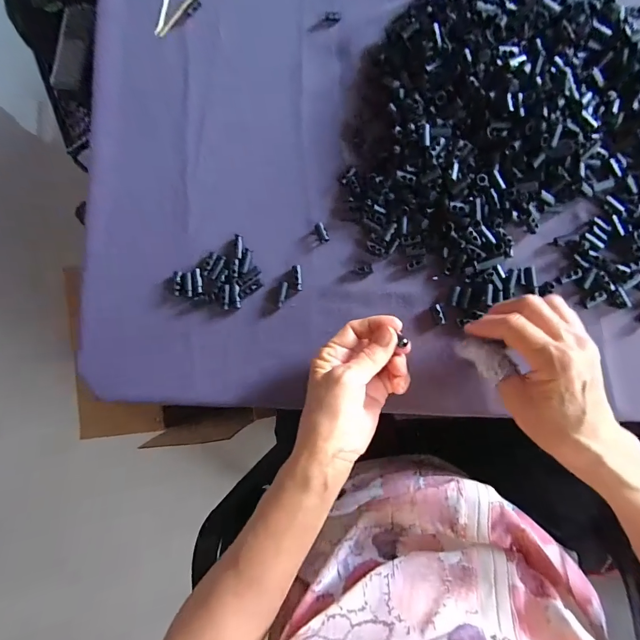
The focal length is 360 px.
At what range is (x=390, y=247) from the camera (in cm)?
32.3

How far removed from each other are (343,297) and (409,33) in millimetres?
246

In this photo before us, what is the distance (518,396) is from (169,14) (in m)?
0.51

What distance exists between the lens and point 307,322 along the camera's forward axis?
13.44 inches

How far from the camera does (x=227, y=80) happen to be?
1.218 feet

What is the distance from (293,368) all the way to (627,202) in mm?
326

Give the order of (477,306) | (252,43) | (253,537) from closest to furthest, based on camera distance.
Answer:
(253,537), (477,306), (252,43)

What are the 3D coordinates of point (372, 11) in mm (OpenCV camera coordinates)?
(54, -307, 341)

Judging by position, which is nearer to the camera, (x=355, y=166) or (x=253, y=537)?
(x=253, y=537)

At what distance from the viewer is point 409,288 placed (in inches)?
12.64

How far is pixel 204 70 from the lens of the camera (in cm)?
37.7

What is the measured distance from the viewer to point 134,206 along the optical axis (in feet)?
1.23

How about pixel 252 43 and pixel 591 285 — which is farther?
pixel 252 43

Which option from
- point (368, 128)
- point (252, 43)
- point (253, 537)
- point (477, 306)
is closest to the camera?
point (253, 537)

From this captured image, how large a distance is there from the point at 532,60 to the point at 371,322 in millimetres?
251

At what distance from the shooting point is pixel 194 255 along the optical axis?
14.51 inches

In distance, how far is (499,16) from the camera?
27.6cm

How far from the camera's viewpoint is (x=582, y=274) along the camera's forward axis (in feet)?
0.94

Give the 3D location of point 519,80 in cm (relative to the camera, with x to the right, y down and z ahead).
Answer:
(16.4, -19.6, 27.3)

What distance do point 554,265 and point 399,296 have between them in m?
0.14

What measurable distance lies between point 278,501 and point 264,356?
0.421 ft

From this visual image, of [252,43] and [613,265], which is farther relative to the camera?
[252,43]

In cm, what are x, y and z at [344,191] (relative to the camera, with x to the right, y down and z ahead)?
(2.5, -12.3, 33.4)
